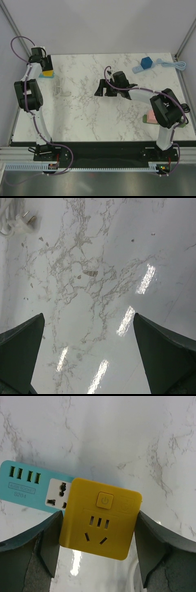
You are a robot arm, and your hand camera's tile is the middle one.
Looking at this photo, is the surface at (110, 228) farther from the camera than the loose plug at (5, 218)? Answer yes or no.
No
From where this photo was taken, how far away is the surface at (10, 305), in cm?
37.1 cm
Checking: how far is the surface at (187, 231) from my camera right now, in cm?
15.4 cm
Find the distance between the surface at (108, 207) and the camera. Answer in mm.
198 mm
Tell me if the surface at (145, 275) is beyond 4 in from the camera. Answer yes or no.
Yes
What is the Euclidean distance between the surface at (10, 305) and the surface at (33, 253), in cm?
15.4 cm
